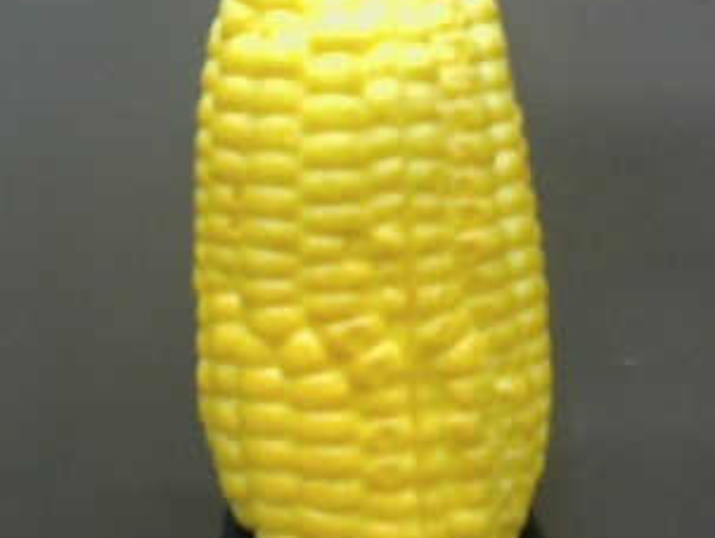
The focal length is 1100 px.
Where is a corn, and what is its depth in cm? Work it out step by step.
Location: (370, 287)
Edge pixels: (196, 237), (539, 229)
Size in pixels = sqrt((539 - 196)^2 + (237 - 229)^2) = 343 px
True size: about 4.2 cm
Depth = focal length * true size / size in pixels = 1100 * 4.2 / 343 = 13.5 cm
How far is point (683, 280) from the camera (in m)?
0.169
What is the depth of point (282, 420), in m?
0.130
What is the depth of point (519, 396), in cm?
13.2
